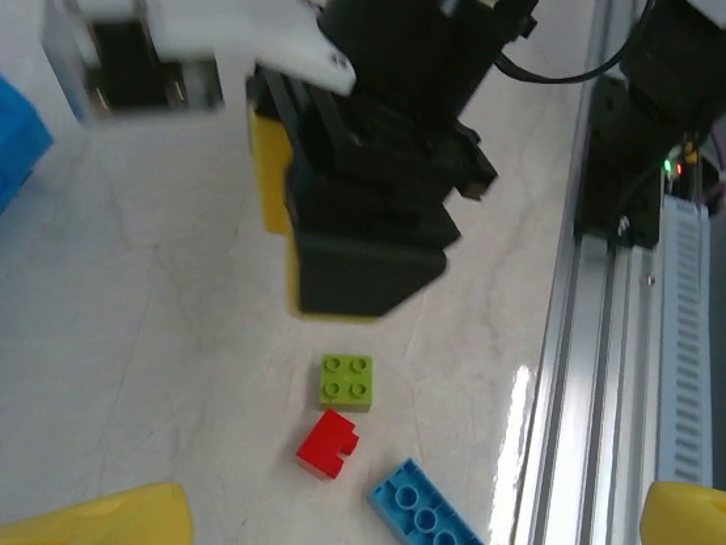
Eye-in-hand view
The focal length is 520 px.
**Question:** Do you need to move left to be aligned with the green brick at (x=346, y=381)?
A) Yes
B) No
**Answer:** A) Yes

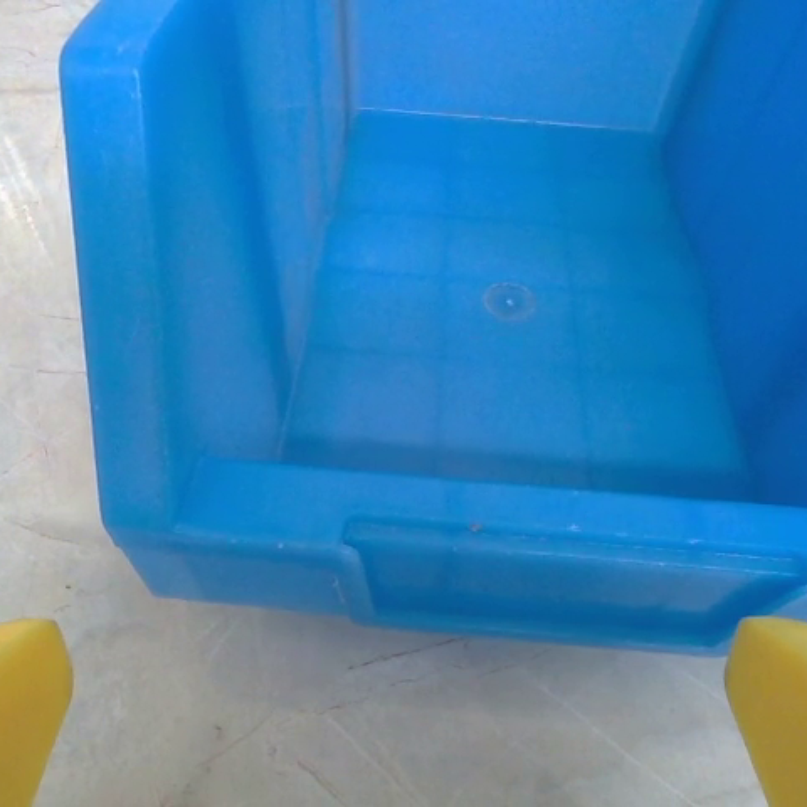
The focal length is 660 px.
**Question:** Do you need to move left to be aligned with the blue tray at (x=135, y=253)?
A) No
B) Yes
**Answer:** B) Yes

